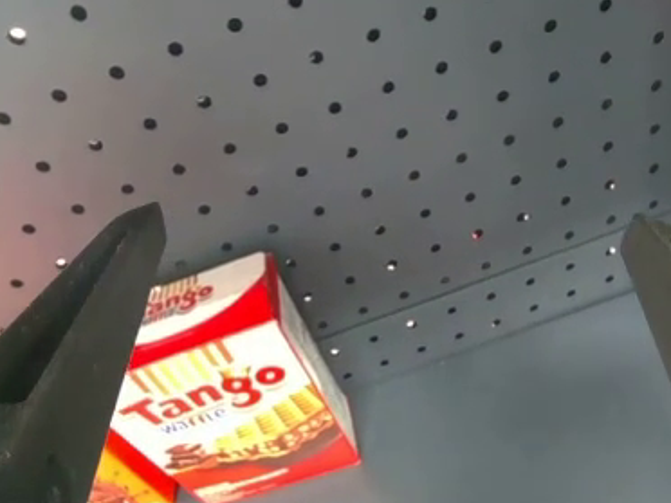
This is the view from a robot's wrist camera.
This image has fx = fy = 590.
point (668,145) depth beyond point (73,98): 6.8 cm.
camera depth of the red-and-white wafer box at (229,383): 27.6 cm.
nearer to lens (point (563,238) / point (309,159)): Point (309,159).
true distance point (267,354) to the red-and-white wafer box at (229,383): 2.5 cm.
